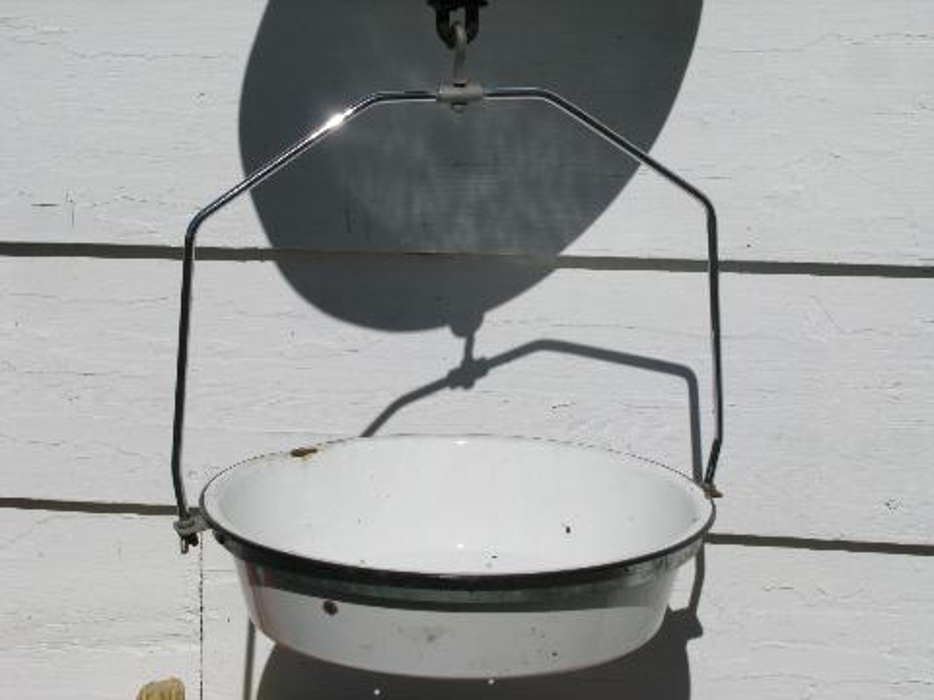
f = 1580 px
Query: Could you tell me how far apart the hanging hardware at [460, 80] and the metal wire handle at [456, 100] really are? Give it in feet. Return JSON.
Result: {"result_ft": 0.1}
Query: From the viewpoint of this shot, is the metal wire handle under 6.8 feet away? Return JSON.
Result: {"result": true}
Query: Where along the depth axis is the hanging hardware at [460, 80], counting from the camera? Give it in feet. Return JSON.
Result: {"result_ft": 3.3}
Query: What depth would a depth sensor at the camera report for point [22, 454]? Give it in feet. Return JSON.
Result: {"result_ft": 4.2}
